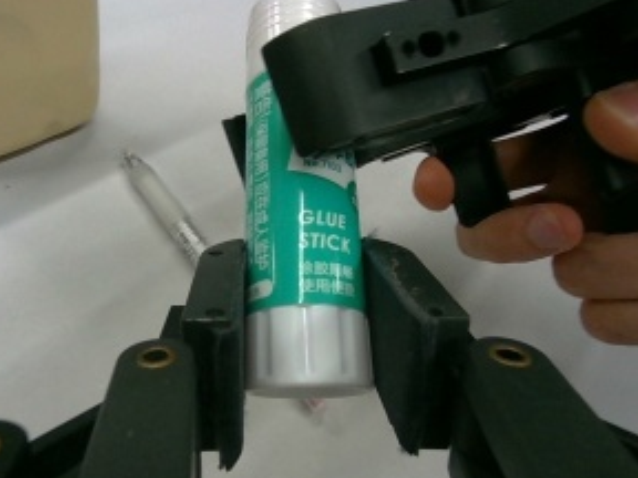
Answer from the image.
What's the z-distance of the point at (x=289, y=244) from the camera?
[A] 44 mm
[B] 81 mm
B
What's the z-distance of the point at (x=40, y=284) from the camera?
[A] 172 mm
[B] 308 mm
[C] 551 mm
A
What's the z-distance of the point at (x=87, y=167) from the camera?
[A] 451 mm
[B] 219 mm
B
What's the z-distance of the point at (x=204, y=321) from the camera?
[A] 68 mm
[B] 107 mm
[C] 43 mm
A
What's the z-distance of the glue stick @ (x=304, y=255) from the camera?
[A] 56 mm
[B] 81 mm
B
